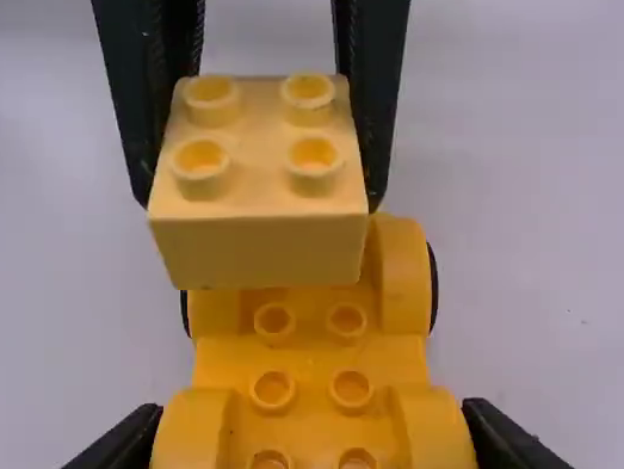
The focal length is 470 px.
i need the depth for pixel (527, 125)
(Unit: millimetres) Just the number. -> 196
From the camera's point of view, which is nearer: pixel (610, 71) or pixel (289, 174)? -> pixel (289, 174)
Measure the straight-line distance from pixel (527, 125) to pixel (289, 174). (Unit: millimetres) Just the number. -> 158
